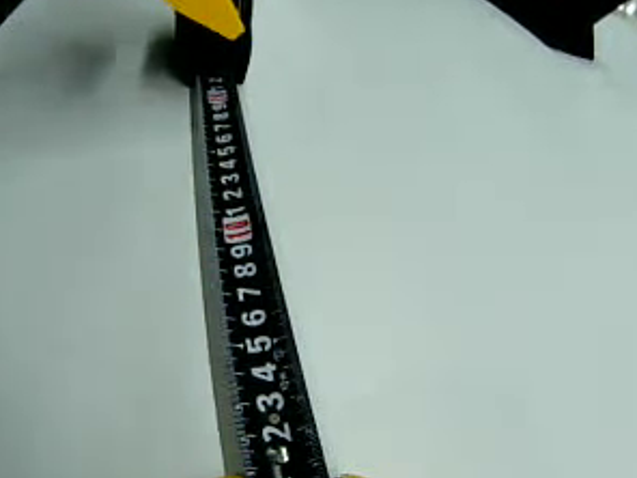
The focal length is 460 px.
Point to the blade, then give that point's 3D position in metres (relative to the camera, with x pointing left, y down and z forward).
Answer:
(248, 330), at (0.022, 0.029, 0.142)

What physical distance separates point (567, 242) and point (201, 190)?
18.4 centimetres

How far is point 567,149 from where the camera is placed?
274 mm

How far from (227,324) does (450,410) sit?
84 millimetres

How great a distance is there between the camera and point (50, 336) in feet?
0.462

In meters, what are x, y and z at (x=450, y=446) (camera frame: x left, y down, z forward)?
(-0.046, 0.071, 0.140)

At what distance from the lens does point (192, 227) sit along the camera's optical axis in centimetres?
18.3

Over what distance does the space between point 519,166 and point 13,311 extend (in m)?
0.265

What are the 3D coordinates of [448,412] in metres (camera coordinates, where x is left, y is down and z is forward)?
(-0.047, 0.061, 0.148)

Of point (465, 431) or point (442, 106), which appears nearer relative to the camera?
point (465, 431)

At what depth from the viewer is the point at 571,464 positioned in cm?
14.0

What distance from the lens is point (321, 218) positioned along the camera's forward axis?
197 millimetres

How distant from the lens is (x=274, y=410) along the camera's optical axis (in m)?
0.121

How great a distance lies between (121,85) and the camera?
245 mm

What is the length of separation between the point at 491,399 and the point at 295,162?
0.451 feet

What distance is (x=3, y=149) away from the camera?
19.8 cm

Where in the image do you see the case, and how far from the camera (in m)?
(229, 59), 0.243 m

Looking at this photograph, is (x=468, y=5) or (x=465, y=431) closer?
(x=465, y=431)

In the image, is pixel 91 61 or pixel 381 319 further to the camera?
pixel 91 61
